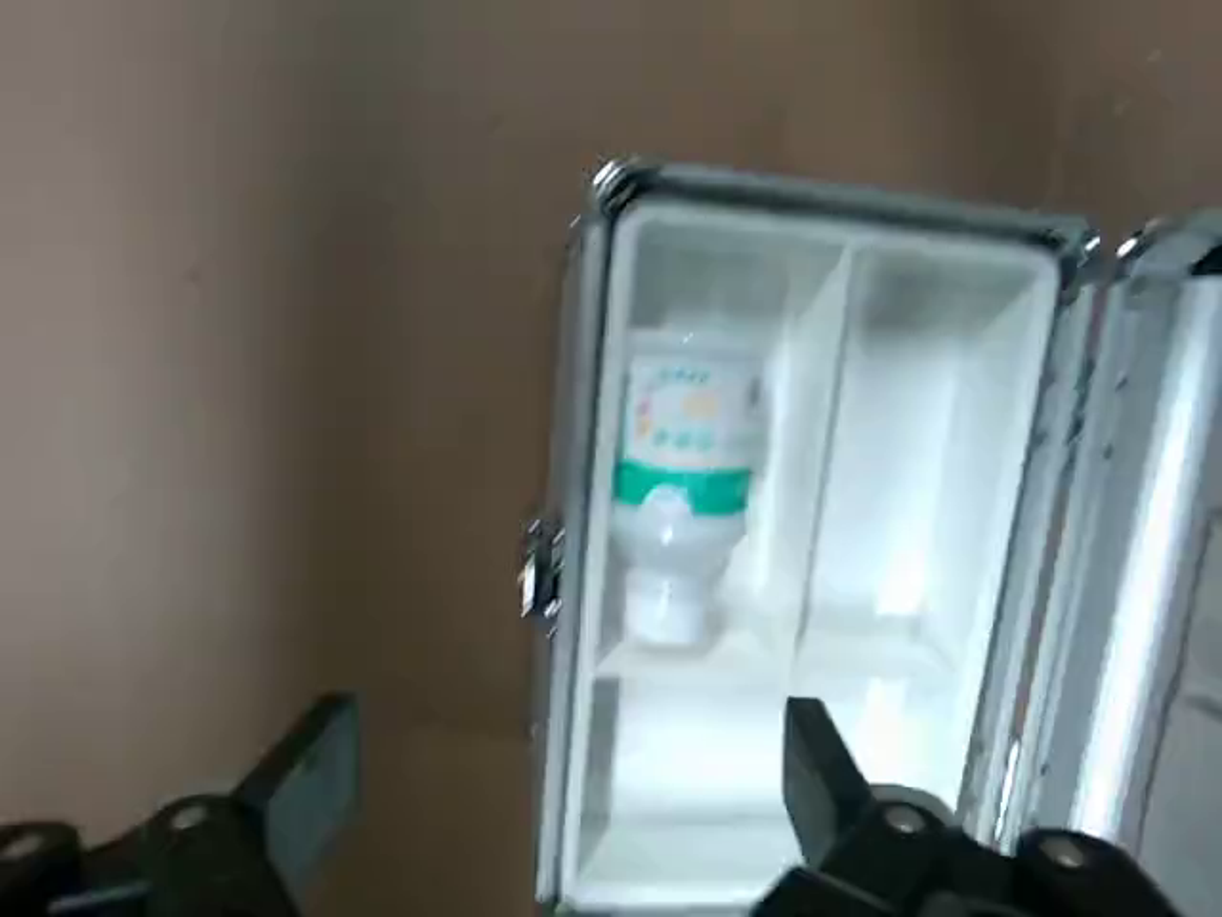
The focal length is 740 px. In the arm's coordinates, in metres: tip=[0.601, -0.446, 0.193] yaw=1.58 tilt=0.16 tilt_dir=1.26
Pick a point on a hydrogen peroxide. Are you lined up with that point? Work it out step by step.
Hydrogen peroxide: pixel (682, 480)
Spot straight below the gripper: (555, 596)
Error right in the picture: about 0.037 m
Error up in the picture: about 0.036 m
Picture right, in the arm's axes = (cos(yaw), sin(yaw)) = (cos(1.58), sin(1.58)) = (-0.009, 1.000)
Picture up, in the arm's axes = (-sin(yaw), cos(yaw)) = (-1.000, -0.009)
Move = error right * picture right + error up * picture up = 0.037 * (-0.009, 1.000) + 0.036 * (-1.000, -0.009) = (-0.036, 0.037) m
New position = tip + move = (0.601, -0.446) + (-0.036, 0.037) = (0.565, -0.409) m
Distance to move = sqrt((-0.036)^2 + 0.037^2) = 0.052 m
Lined up (within 0.02 m)? 0.052 >= 0.02, so no
